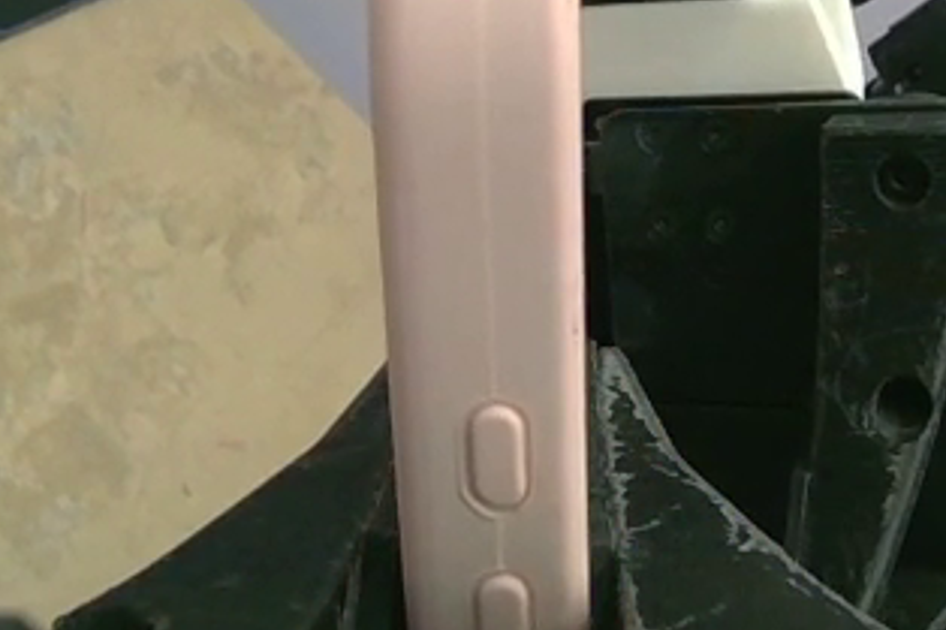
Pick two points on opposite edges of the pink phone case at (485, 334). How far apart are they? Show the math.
Physical size ≈ 1.2 cm
Edge pixels: (391, 336), (584, 332)
Size in the image = √((584 − 391)² + (336 − 332)²) = 193 px
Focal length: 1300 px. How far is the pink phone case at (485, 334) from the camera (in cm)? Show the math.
Depth = focal length × physical size / size in the image = 1300 × 1.2 / 193 = 8.1 cm
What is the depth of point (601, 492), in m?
0.098
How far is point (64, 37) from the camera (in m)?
0.640
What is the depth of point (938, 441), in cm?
20.0
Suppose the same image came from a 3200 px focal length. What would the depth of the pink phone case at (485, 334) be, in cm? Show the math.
Depth = focal length × physical size / size in the image = 3200 × 1.2 / 193 = 19.9 cm
